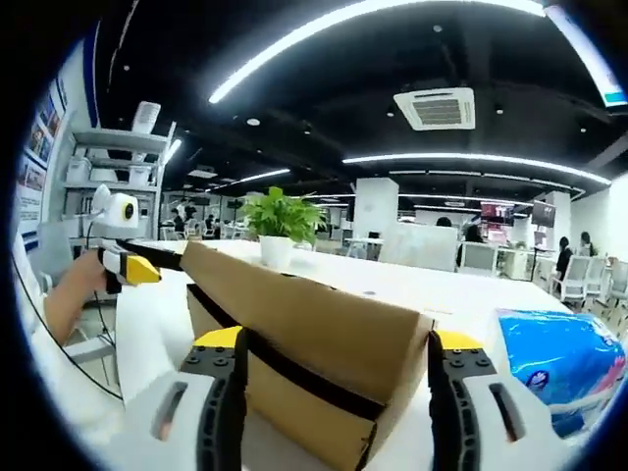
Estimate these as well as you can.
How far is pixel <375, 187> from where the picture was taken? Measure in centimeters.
583.3 centimeters

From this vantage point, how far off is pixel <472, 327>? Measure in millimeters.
335 millimeters

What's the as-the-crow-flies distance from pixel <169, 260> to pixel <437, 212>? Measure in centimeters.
609.9 centimeters

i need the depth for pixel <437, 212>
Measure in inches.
210.0 inches

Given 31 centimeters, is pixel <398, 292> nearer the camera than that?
Nope

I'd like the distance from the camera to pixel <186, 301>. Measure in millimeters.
363 millimeters

